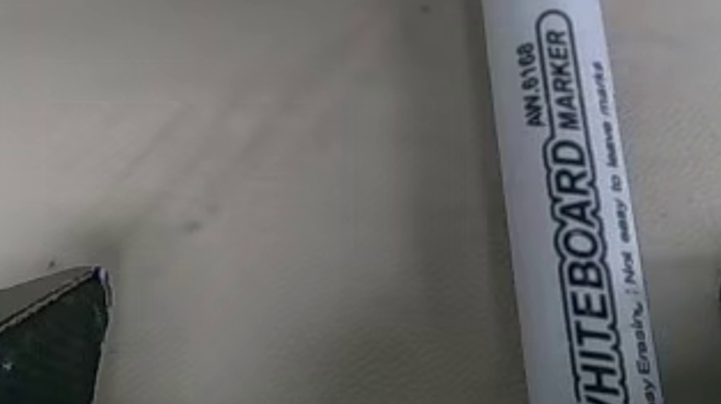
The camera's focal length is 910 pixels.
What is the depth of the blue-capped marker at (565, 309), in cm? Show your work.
Physical size ≈ 1.4 cm
Endpoints: (519, 316), (647, 297)
Size in pixels = √((647 − 519)² + (316 − 297)²) = 129 px
Depth = focal length × physical size / size in pixels = 910 × 1.4 / 129 = 9.9 cm
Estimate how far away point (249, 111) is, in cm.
11.9
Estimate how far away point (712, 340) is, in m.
0.10
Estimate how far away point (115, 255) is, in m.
0.11
